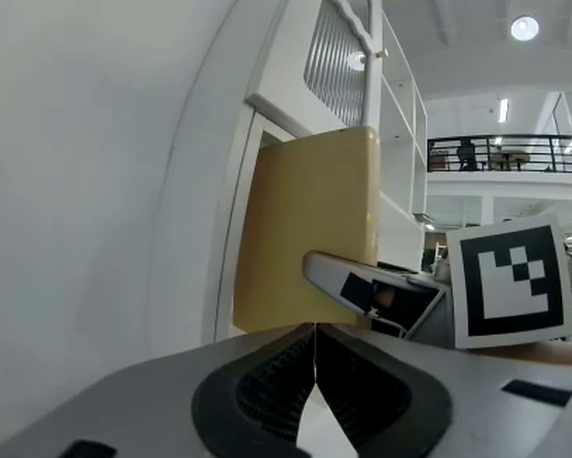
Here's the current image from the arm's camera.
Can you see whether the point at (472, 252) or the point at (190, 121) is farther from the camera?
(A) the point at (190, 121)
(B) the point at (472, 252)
A

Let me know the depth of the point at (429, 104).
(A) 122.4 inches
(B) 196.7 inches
A

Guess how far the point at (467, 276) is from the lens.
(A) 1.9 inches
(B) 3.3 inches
B

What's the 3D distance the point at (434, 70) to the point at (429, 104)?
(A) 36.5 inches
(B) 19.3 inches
A

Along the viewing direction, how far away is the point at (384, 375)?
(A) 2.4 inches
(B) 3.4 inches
A

